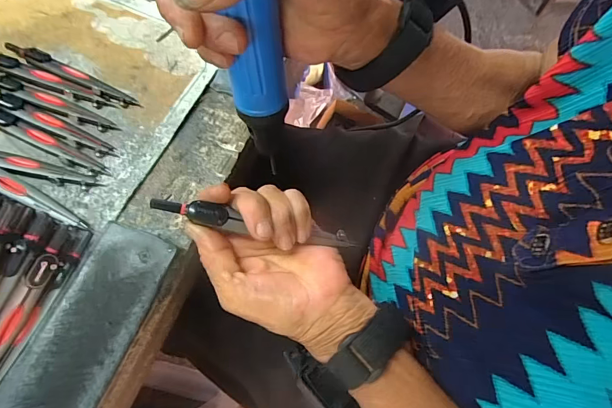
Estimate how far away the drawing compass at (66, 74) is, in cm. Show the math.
Edge pixels: (6, 42), (132, 105)
True size ≈ 12.2 cm
Apparent size = √((132 - 6)² + (105 - 42)²) = 141 px
Focal length ≈ 370 px
Depth = focal length · true size / apparent size = 370 · 12.2 / 141 = 32.0 cm
